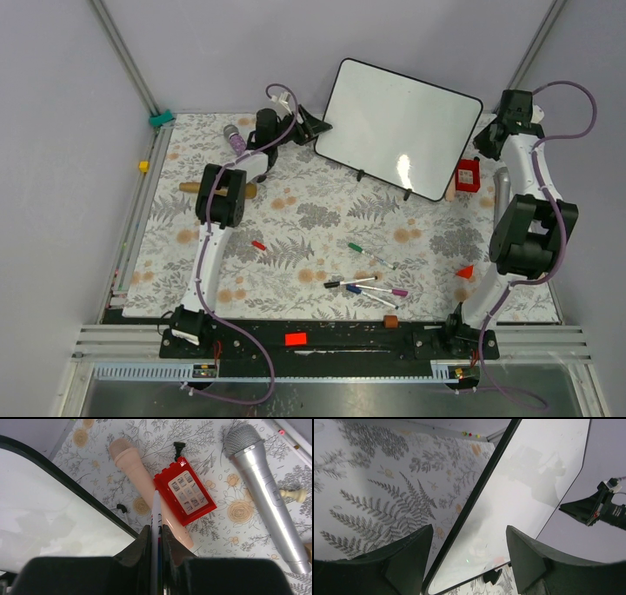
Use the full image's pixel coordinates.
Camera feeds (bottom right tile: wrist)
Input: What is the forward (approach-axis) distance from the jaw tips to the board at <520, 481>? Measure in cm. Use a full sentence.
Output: The remaining forward travel before the fingers are even with the board at <520, 481> is 5.2 cm.
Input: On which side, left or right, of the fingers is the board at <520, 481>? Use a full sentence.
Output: In the photo, the board at <520, 481> is found to the right of the gripper.
